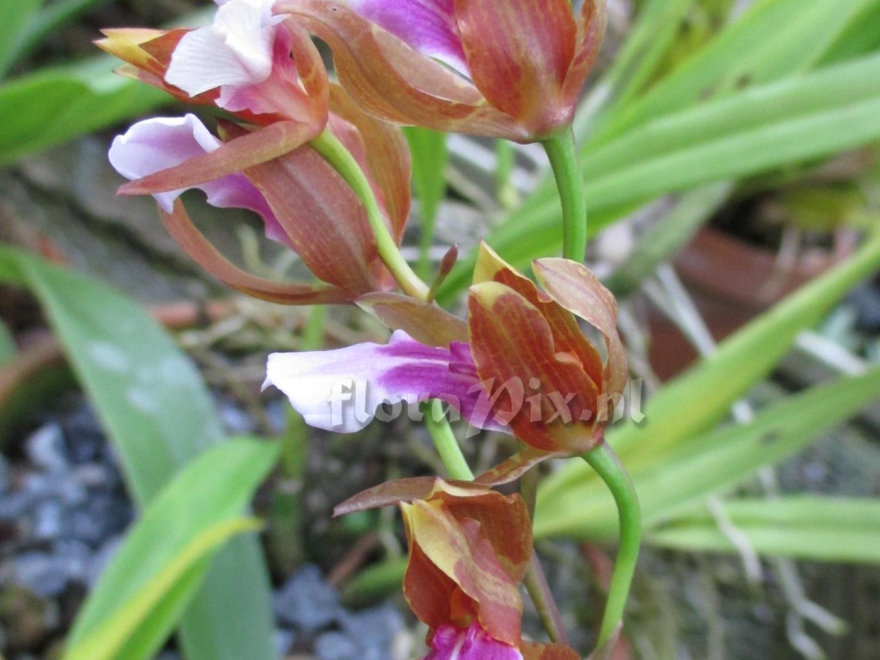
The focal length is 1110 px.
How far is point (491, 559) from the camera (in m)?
0.102
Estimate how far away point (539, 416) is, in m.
0.100
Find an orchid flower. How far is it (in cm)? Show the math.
Location: (428, 19)
Edge pixels: (178, 46), (604, 3)
Span in pixels = sqrt((604 - 178)^2 + (46 - 3)^2) = 428 px
Real span ≈ 3.8 cm
Depth = focal length * real span / span in pixels = 1110 * 3.8 / 428 = 9.9 cm
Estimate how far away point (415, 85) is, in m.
0.099
